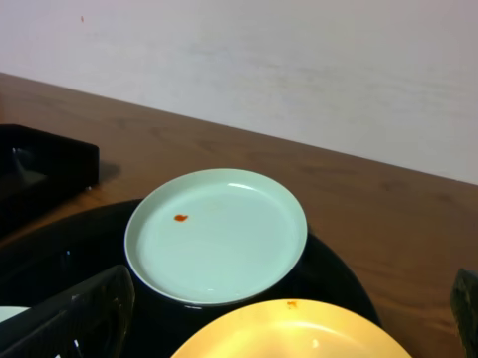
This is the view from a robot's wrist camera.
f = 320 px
How much should the claw move across and up or down to aim at the yellow plate at (x=291, y=336)? Right: 2 mm / down: 152 mm
Measured only along the gripper's pointing direction, how far away from the fingertips is the mint-blue plate at (x=216, y=234)? Approx. 222 mm
From the fingertips, how far forward (along the gripper axis) is the yellow plate at (x=291, y=336)? Approx. 110 mm
Relative to the TCP, is the mint-blue plate at (x=216, y=234) off to the right? (Y/N) N
